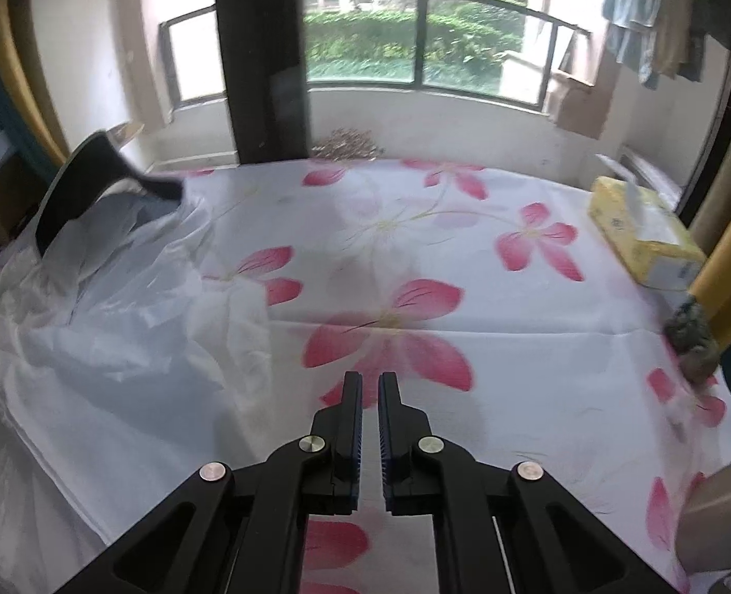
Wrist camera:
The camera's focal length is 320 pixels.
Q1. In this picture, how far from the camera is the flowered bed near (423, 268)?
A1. 22.4 centimeters

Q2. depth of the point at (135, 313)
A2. 18.8 centimeters

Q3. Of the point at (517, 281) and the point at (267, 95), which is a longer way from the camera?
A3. The point at (267, 95)

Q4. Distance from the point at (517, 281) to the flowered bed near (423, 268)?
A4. 7.0 centimeters

